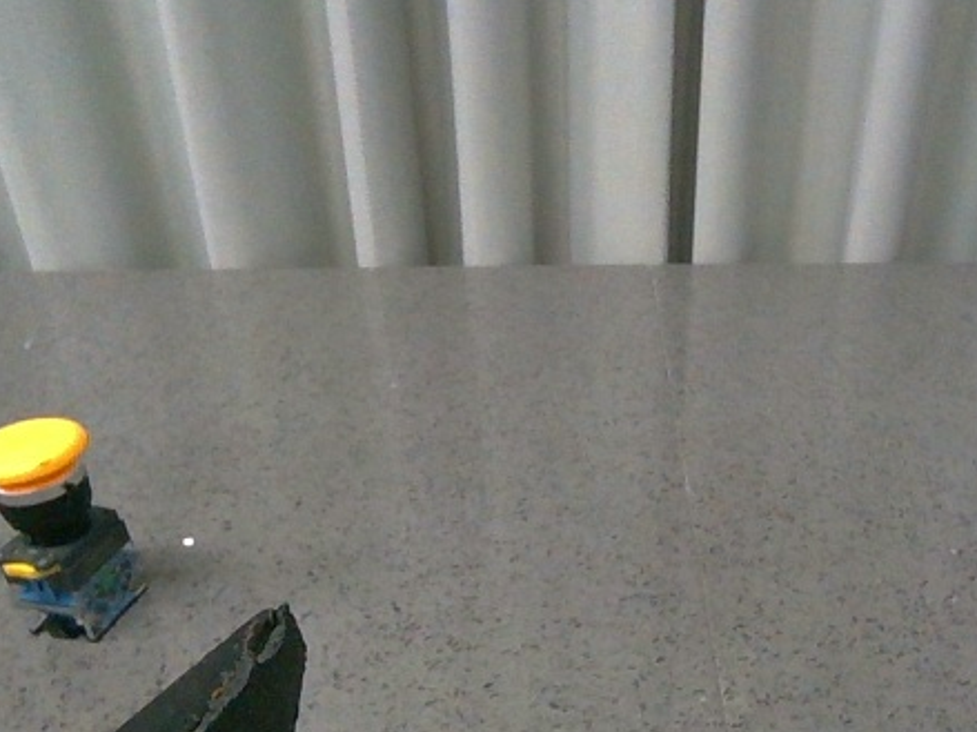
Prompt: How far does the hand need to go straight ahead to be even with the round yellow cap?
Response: roughly 0.186 m

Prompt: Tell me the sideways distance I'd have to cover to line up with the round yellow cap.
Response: 0.193 m left

